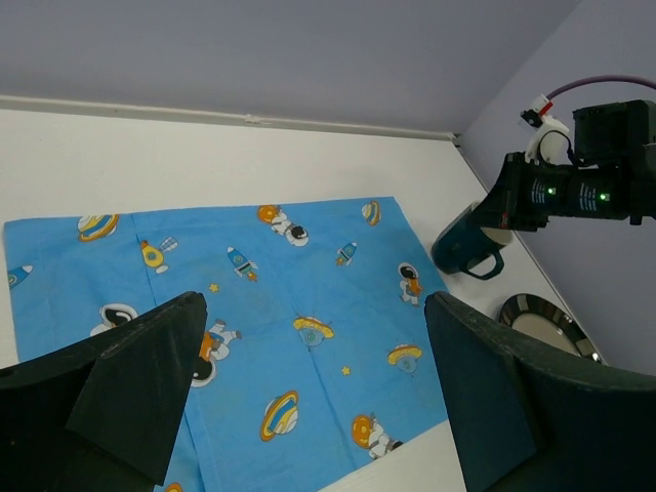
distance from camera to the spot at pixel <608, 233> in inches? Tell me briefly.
Approximately 29.5 inches.
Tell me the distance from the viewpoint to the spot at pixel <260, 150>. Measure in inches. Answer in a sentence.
I'd estimate 25.4 inches.
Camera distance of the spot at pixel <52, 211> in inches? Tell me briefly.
Somewhere near 17.4 inches.
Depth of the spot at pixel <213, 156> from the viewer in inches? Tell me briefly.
23.4 inches from the camera.
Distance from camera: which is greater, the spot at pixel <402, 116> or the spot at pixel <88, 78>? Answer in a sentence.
The spot at pixel <402, 116> sits farther back.
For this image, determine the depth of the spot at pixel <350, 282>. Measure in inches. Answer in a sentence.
I'd estimate 22.4 inches.
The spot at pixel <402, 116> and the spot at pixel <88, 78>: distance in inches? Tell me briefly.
Around 22.8 inches, point to point.
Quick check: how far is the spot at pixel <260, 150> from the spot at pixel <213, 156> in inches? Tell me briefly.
Straight line: 3.3 inches.
